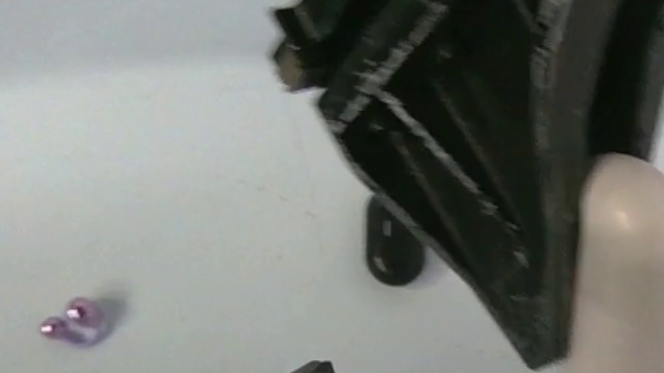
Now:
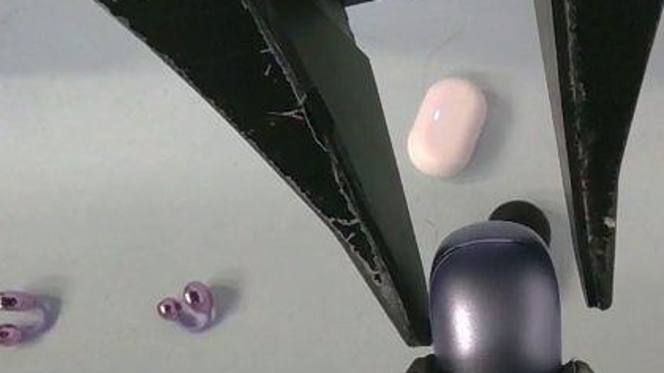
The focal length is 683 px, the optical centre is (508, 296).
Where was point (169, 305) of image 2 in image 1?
[54, 324]
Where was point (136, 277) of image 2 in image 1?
[10, 300]
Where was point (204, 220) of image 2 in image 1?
[77, 235]
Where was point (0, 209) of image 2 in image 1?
out of view
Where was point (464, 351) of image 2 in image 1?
moved
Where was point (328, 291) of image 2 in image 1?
[218, 291]
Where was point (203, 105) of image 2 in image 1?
[55, 118]
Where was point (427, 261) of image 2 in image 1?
[312, 251]
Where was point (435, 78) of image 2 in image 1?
hidden
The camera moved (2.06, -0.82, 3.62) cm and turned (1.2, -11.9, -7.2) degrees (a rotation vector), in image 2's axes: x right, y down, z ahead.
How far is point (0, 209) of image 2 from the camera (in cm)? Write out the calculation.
Same point in image 1: out of view, so can't triangulate
Depth ~ 38.5 cm
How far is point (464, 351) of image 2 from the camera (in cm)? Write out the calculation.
Same point in image 1: it moved, so can't triangulate
Depth ~ 13.3 cm
